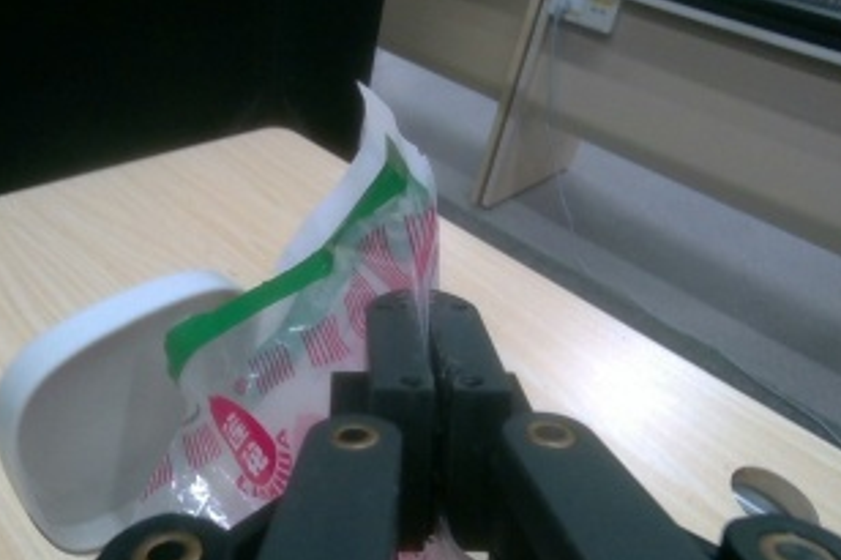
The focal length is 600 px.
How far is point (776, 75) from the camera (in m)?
1.29
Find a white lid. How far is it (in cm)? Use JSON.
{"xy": [88, 400], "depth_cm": 14.6}
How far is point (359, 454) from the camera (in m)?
0.07
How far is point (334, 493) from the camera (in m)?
0.06
